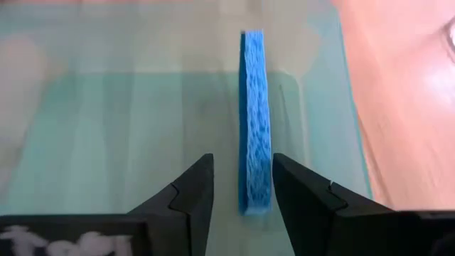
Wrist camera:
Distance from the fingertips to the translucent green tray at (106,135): 139 mm.
